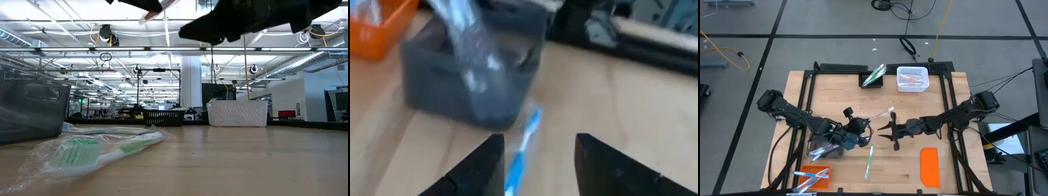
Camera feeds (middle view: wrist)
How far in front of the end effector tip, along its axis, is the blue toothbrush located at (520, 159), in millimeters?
~192 mm
